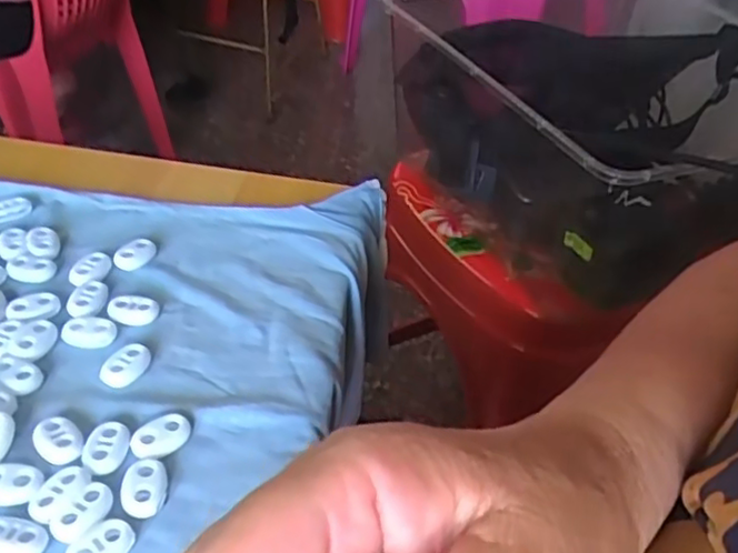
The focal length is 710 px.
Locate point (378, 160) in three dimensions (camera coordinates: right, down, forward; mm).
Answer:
(21, -261, 1596)

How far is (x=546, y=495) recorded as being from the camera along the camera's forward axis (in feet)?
0.495

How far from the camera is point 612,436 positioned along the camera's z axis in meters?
0.189

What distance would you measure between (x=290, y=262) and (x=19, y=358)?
132mm

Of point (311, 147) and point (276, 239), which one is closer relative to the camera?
point (276, 239)

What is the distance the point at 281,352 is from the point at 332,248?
3.10 inches

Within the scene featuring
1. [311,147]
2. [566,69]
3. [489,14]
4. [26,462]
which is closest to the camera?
[26,462]

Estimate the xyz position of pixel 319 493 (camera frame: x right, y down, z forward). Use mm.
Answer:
(-10, 42, 138)

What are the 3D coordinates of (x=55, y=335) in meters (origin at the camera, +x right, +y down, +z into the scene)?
(-0.136, 0.026, 0.307)

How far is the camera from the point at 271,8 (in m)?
1.897

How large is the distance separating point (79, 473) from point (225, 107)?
59.81 inches

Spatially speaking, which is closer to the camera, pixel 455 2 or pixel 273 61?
pixel 455 2

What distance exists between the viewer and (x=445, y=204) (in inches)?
24.06

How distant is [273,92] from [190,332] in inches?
59.67

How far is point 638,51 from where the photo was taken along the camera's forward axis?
24.52 inches

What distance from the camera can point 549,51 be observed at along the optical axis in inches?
24.07

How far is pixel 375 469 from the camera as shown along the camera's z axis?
143mm

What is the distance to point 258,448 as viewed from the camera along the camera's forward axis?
275 mm

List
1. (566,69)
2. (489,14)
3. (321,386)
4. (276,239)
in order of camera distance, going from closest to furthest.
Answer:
1. (321,386)
2. (276,239)
3. (566,69)
4. (489,14)

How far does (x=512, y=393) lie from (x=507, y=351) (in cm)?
3.7

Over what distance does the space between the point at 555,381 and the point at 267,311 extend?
29.7 centimetres

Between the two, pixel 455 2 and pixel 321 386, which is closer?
pixel 321 386

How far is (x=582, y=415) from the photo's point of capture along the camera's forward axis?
195 mm
